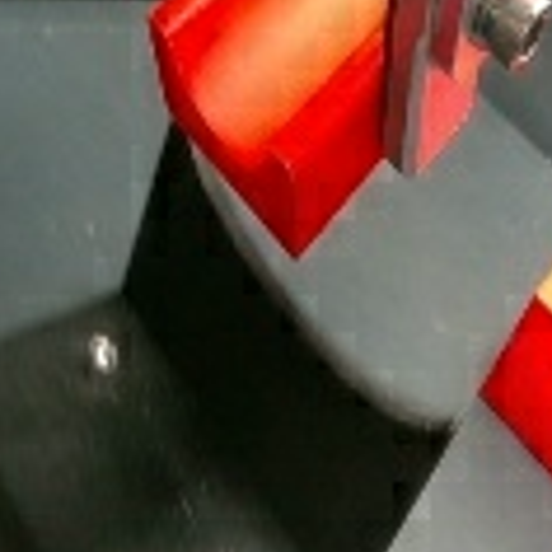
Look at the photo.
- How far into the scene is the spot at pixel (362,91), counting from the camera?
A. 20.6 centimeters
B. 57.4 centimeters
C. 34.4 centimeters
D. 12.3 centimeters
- D. 12.3 centimeters
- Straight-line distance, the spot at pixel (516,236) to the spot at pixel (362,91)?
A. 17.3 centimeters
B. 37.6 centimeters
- B. 37.6 centimeters
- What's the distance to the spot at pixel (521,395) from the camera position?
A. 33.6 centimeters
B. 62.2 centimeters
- A. 33.6 centimeters
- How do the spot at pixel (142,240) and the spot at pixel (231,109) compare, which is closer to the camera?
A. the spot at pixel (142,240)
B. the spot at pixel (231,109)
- B. the spot at pixel (231,109)
